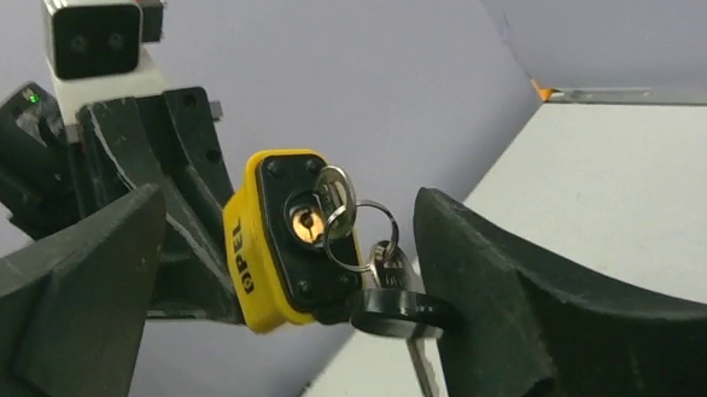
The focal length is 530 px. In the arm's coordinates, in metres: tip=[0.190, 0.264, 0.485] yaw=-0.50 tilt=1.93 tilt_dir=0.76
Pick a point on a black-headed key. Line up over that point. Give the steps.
Black-headed key: at (391, 309)
Spot straight below the gripper: (288, 197)
Error right in the picture ~ 0.015 m
Error up in the picture ~ -0.043 m
Picture right, in the arm's axes = (cos(yaw), sin(yaw)) = (cos(-0.50), sin(-0.50)) = (0.878, -0.479)
Picture up, in the arm's axes = (-sin(yaw), cos(yaw)) = (0.479, 0.878)
Move = error right * picture right + error up * picture up = 0.015 * (0.878, -0.479) + (-0.043) * (0.479, 0.878) = (-0.007, -0.045) m
Goal = tip + move = (0.190, 0.264) + (-0.007, -0.045) = (0.183, 0.219) m
Length of the move = sqrt((-0.007)**2 + (-0.045)**2) = 0.046 m
Lined up before the move (within 0.02 m)? 0.046 >= 0.02, so no
